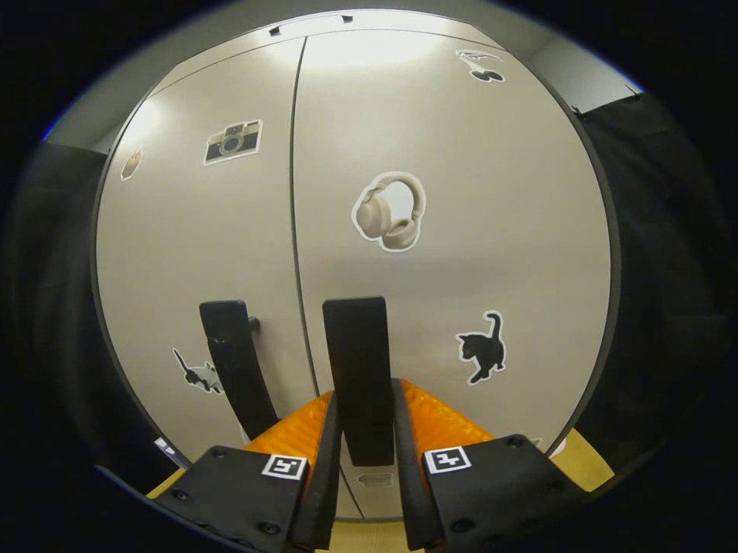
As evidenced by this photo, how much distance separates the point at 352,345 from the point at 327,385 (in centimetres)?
6.9

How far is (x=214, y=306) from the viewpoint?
11.4 cm

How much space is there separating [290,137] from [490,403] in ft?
0.938

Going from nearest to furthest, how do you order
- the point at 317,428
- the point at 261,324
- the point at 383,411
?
1. the point at 317,428
2. the point at 383,411
3. the point at 261,324

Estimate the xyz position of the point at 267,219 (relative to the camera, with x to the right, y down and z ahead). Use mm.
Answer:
(-67, -44, 151)

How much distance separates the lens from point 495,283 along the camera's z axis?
0.506 feet

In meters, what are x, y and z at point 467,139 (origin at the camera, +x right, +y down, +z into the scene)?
(0.073, -0.115, 0.145)

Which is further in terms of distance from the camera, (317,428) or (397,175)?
(397,175)

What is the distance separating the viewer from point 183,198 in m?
0.148

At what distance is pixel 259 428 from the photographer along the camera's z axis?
0.123 meters

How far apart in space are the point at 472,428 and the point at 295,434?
7.9 cm

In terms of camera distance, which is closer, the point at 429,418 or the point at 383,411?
the point at 429,418

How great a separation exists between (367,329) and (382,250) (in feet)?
0.197

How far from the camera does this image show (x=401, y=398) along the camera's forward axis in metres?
0.119

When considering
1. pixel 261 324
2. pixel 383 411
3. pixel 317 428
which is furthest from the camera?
pixel 261 324

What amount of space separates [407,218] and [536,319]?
0.432ft

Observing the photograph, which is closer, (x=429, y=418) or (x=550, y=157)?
(x=429, y=418)

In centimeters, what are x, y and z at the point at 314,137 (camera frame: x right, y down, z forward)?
(-3.7, -11.2, 14.5)

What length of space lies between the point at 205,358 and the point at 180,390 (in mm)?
74

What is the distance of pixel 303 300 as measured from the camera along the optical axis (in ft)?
0.511

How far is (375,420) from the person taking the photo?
12.3cm

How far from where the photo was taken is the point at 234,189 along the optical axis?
0.148m

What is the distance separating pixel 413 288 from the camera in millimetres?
155
